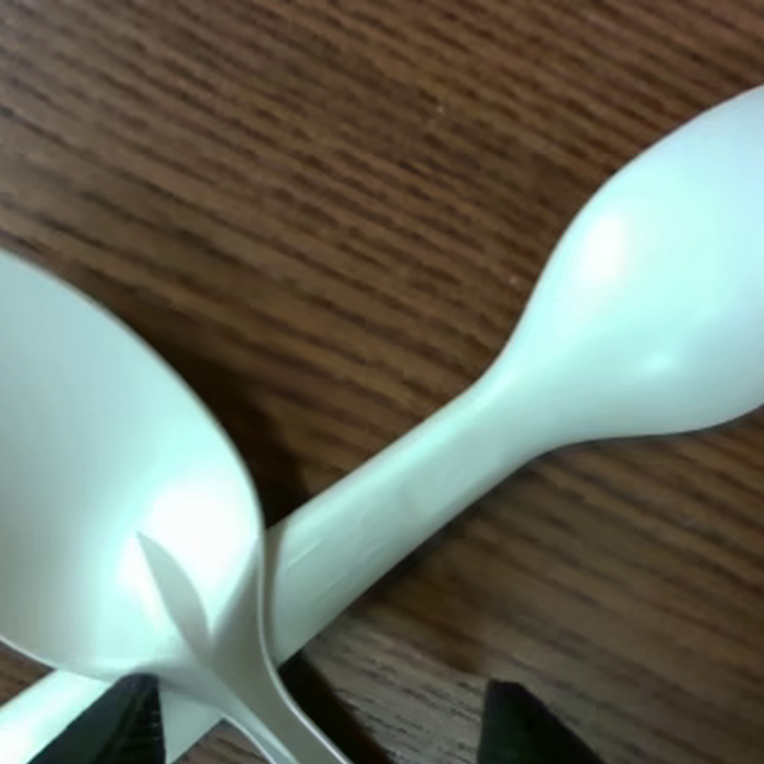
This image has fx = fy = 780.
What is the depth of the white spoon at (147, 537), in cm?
9.8
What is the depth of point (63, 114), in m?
0.092
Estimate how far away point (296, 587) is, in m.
0.098
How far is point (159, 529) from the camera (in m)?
0.096
